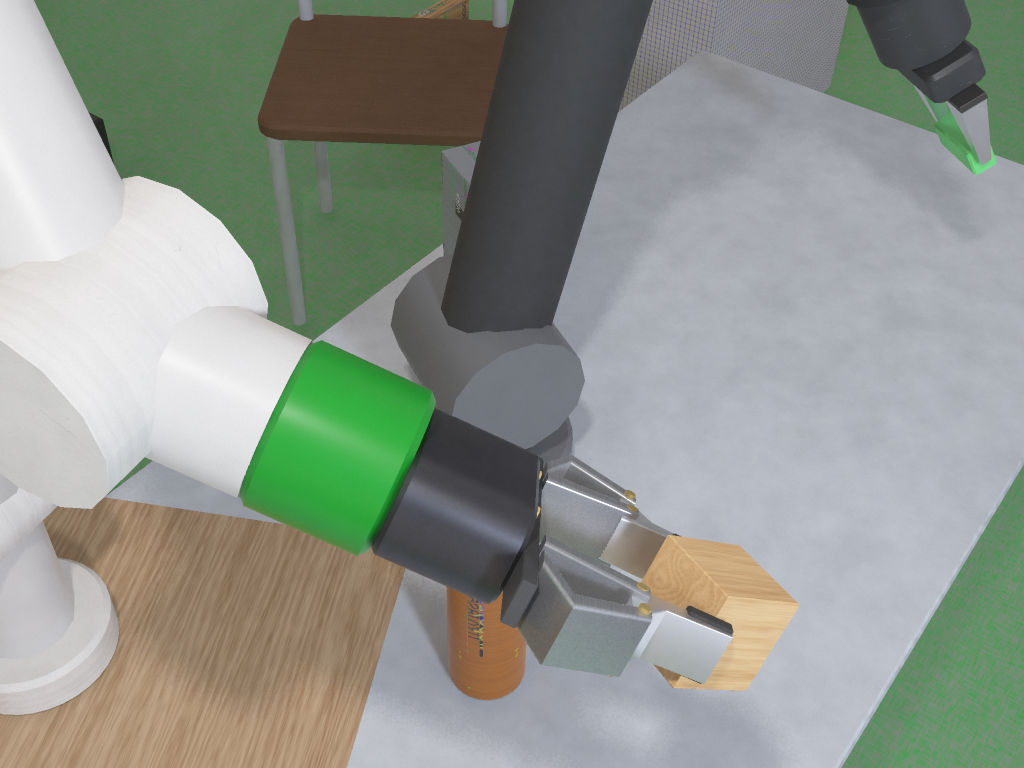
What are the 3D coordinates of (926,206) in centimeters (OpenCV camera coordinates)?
(43.2, -18.5, 124.3)

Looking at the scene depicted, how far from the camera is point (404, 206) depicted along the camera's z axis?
8.796 feet

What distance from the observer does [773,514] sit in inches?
36.93

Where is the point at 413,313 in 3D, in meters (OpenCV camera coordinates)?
(-0.073, -0.052, 0.879)

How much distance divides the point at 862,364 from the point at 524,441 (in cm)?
35.8

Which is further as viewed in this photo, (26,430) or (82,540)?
(82,540)

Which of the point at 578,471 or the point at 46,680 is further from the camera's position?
the point at 46,680

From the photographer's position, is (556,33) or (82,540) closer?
(556,33)

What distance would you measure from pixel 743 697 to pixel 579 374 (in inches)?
9.92

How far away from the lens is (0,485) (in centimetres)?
68.0

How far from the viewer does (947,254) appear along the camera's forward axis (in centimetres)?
118.5

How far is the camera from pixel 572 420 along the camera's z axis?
100.8 centimetres

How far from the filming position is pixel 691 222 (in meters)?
1.215

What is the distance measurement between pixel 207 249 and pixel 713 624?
226mm

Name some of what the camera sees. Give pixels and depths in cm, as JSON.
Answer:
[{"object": "block", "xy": [725, 598], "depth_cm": 42.9}]

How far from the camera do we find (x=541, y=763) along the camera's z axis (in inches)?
30.75

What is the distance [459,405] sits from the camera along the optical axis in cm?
83.0

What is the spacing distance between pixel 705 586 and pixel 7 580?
48.9 cm
